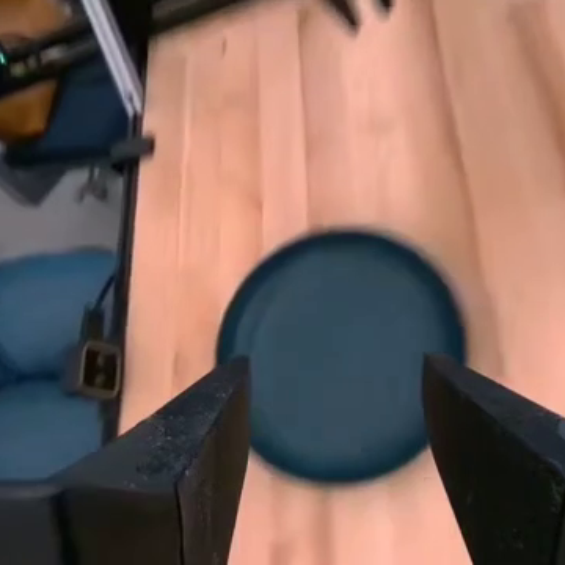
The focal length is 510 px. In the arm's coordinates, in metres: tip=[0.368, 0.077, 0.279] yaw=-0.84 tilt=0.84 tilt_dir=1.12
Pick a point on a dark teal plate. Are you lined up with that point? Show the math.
Dark teal plate: pixel (341, 313)
Going straight down, the gripper lands at: (470, 463)
Offset right in the picture: about -0.084 m
Offset up in the picture: about 0.116 m
Picture right, in the arm's axes = (cos(yaw), sin(yaw)) = (cos(-0.84), sin(-0.84)) = (0.667, -0.745)
Picture up, in the arm's axes = (-sin(yaw), cos(yaw)) = (0.745, 0.667)
Move = offset right * picture right + offset up * picture up = -0.084 * (0.667, -0.745) + 0.116 * (0.745, 0.667) = (0.030, 0.140) m
Target = tip + move = (0.368, 0.077) + (0.030, 0.140) = (0.398, 0.217) m
Length of the move = sqrt(0.030^2 + 0.140^2) = 0.143 m
Lined up (within 0.02 m)? 0.143 >= 0.02, so no
